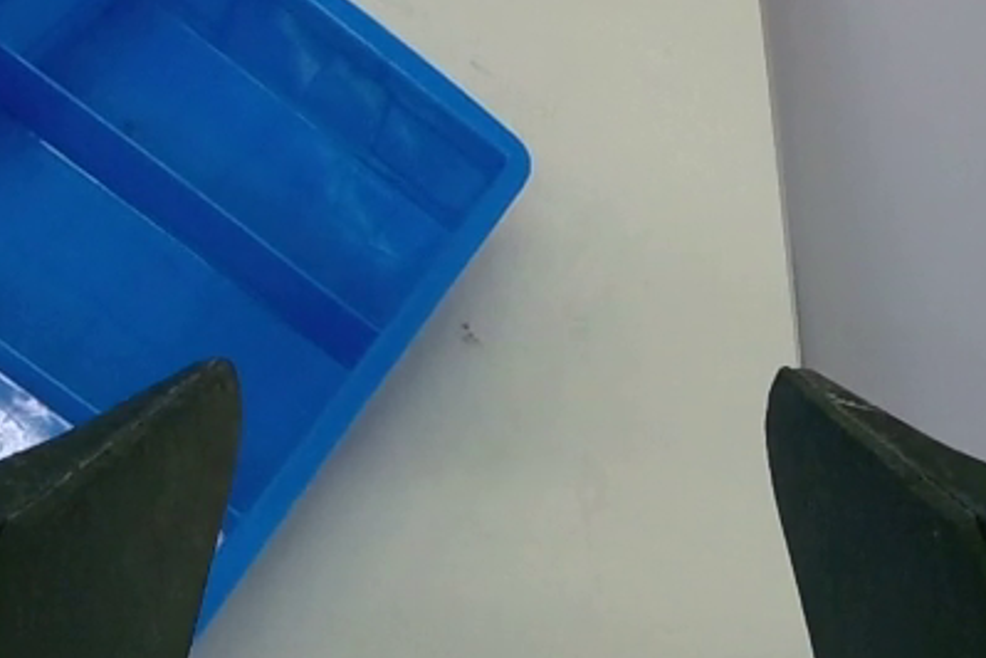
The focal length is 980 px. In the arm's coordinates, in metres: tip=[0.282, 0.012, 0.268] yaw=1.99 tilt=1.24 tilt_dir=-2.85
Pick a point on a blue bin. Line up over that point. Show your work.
Blue bin: at (132, 152)
Going straight down, the gripper lands at: (298, 499)
Error right in the picture ≈ -0.067 m
Error up in the picture ≈ 0.125 m
Picture right, in the arm's axes = (cos(yaw), sin(yaw)) = (cos(1.99), sin(1.99)) = (-0.407, 0.913)
Picture up, in the arm's axes = (-sin(yaw), cos(yaw)) = (-0.913, -0.407)
Move = error right · picture right + error up · picture up = -0.067 · (-0.407, 0.913) + 0.125 · (-0.913, -0.407) = (-0.087, -0.112) m
New position = tip + move = (0.282, 0.012) + (-0.087, -0.112) = (0.195, -0.100) m
Distance to move = √((-0.087)² + (-0.112)²) = 0.142 m
Lined up before the move (within 0.02 m)? 0.142 ≥ 0.02, so no
